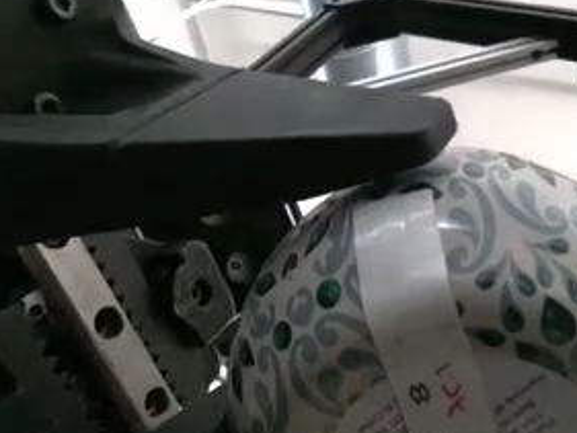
the surface at (497, 294) distance from the surface at (109, 286) (m): 0.081
depth margin the surface at (56, 91) over the surface at (497, 294) (m): 0.039
the surface at (27, 181) camera distance (m): 0.089
distance from the surface at (352, 154) to the surface at (241, 11) (m): 2.380
